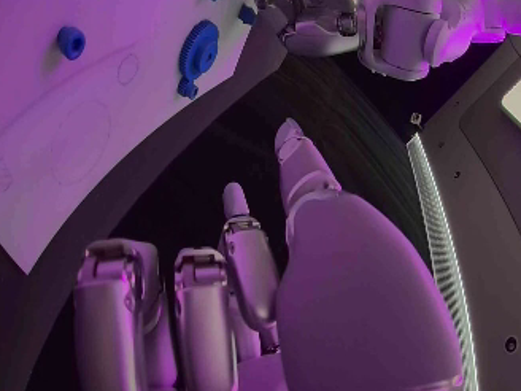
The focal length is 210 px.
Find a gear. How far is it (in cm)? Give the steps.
Pixel: (197, 54)
Endpoints: (178, 92), (212, 24)
Size in the image = √((212 − 178)² + (92 − 24)²) = 76 px
Actual size ≈ 7.8 cm
Depth = focal length × actual size / size in the image = 210 × 7.8 / 76 = 21.6 cm
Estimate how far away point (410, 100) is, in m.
2.551
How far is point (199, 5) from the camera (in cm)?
16.1
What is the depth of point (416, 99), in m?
2.505
